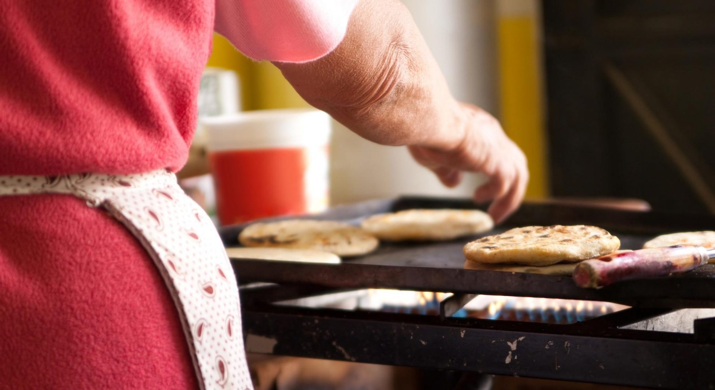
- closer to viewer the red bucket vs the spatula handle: the spatula handle
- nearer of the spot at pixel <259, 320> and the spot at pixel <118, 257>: the spot at pixel <118, 257>
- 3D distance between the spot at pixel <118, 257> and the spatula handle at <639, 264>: 15 inches
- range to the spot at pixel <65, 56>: 29 inches
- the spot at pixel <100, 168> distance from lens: 30 inches
